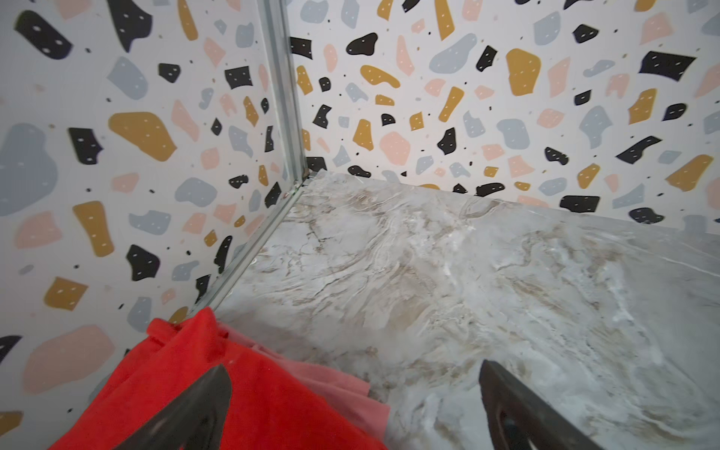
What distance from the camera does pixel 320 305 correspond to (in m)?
0.300

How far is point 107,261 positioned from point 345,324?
24.2 centimetres

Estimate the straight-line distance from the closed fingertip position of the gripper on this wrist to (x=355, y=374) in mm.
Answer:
170

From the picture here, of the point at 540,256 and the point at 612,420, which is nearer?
the point at 612,420

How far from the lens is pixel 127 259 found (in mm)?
261

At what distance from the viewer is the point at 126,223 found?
25.4cm

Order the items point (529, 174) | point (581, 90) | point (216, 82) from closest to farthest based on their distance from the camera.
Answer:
point (216, 82) → point (581, 90) → point (529, 174)

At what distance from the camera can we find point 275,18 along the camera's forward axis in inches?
14.79

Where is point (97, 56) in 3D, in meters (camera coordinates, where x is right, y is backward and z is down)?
(-0.215, -0.212, -0.140)

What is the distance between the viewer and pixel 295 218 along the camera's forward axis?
410 mm

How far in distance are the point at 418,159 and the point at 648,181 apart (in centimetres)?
35.2

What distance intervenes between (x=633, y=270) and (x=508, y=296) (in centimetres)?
19.0

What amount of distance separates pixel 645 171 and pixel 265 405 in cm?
58.4

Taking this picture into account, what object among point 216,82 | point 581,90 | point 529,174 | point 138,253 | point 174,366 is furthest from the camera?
point 529,174

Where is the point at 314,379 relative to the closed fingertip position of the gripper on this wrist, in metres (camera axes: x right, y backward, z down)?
(-0.035, -0.125, 0.066)

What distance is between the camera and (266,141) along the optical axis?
1.443 feet

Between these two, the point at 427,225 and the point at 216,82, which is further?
the point at 427,225

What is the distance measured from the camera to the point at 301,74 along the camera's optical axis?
43.5cm

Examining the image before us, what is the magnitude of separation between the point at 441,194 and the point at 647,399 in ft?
1.082

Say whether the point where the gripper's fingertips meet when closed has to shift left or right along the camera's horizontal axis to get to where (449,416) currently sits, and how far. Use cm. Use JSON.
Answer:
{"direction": "right", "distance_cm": 8.4}

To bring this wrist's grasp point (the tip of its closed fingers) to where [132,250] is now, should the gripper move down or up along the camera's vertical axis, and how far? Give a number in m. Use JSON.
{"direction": "up", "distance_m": 0.036}

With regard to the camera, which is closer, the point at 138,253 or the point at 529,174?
the point at 138,253

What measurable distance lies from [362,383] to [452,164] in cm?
37.8

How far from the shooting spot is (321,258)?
1.152 ft

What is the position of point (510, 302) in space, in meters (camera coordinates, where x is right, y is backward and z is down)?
(0.185, -0.302, 0.076)

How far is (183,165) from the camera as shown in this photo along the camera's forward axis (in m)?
0.303

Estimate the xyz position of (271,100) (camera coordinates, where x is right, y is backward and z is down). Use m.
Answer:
(-0.143, -0.431, -0.215)
